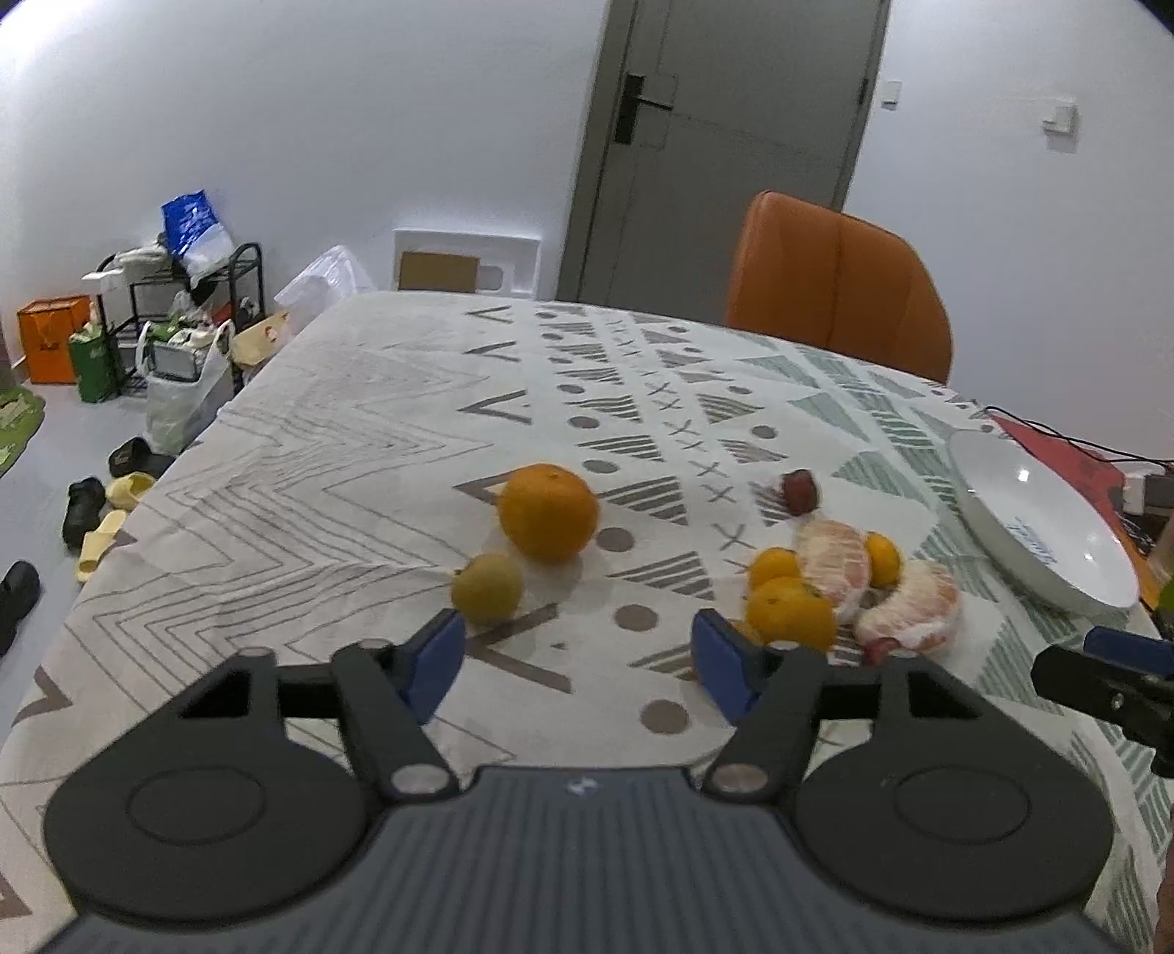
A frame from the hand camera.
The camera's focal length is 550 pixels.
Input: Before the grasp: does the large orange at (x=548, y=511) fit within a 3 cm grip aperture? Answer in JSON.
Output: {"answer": false}
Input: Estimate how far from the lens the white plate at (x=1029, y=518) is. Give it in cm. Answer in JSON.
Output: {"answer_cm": 34.0}
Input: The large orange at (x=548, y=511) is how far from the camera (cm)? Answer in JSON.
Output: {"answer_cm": 21.9}
